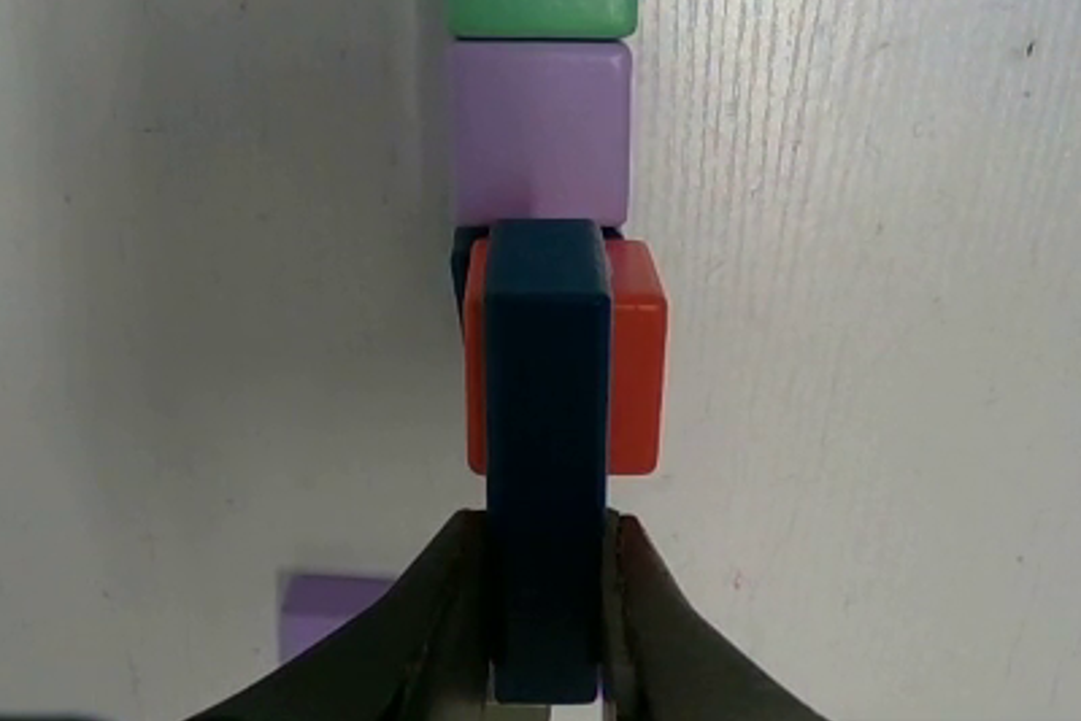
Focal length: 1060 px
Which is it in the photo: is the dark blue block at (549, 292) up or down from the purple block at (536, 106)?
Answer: Down
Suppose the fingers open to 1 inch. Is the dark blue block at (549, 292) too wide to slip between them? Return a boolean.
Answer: False
